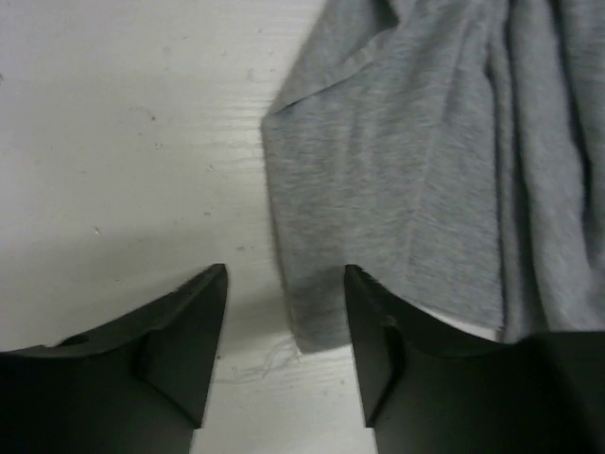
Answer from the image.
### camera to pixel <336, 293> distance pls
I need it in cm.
17.5 cm

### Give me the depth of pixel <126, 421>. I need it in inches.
2.7 in

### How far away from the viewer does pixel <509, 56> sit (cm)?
18.7 cm

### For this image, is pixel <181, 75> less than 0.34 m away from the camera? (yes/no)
yes

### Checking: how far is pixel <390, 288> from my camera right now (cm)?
18.2 cm

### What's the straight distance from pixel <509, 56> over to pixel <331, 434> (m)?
0.212 m

